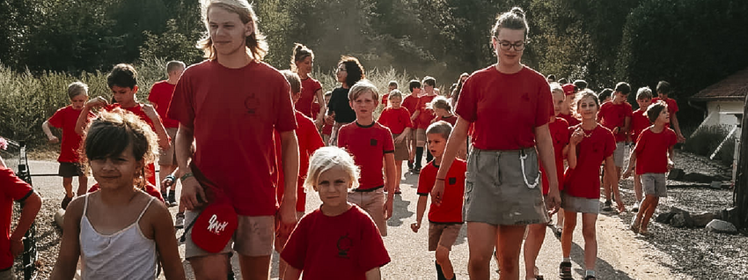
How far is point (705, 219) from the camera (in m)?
10.023
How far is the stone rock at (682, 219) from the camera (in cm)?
999.2
